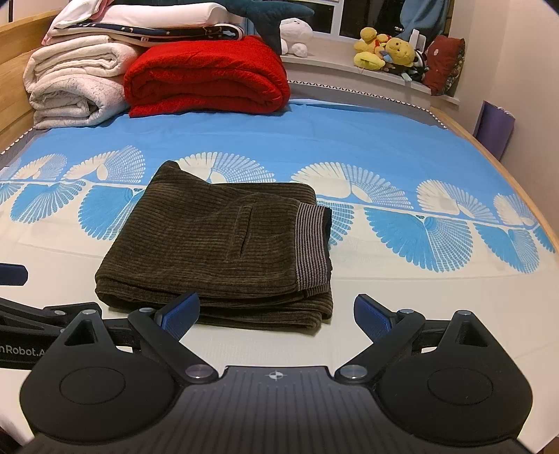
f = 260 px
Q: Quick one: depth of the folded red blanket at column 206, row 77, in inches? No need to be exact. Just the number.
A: 29
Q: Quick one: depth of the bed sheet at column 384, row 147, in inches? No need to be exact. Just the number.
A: 31
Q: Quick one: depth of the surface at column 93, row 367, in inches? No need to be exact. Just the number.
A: 2
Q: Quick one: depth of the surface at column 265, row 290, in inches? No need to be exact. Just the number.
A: 12
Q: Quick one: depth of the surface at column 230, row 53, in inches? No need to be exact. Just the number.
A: 28
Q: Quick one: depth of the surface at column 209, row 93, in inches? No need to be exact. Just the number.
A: 32
